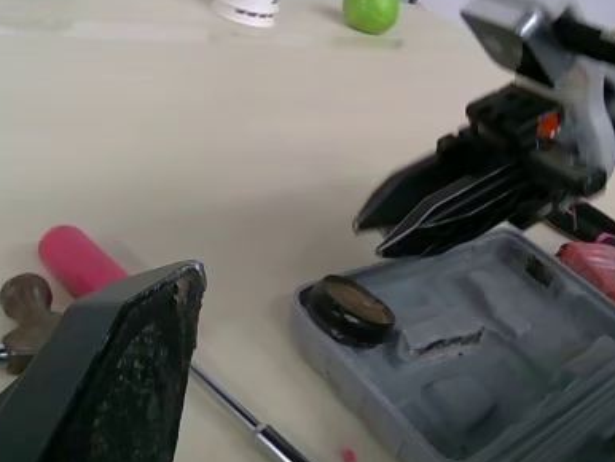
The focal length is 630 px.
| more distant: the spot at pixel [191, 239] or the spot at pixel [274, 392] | The spot at pixel [191, 239] |
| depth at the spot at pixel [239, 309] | 12 inches |
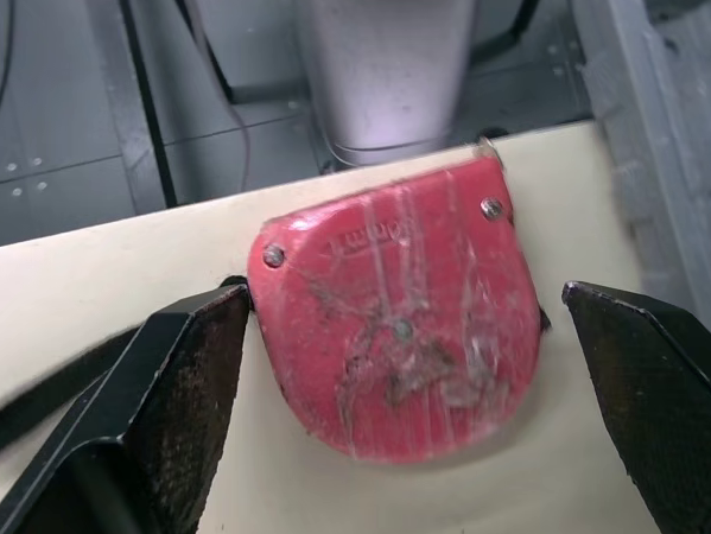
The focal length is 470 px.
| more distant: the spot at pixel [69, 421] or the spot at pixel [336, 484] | The spot at pixel [336, 484] |
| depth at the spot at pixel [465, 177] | 4 inches |
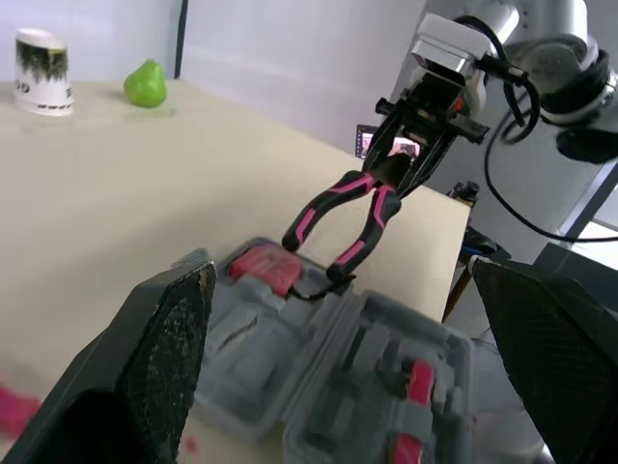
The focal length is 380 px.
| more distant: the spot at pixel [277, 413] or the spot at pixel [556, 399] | The spot at pixel [277, 413] |
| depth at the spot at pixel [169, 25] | 37 inches |
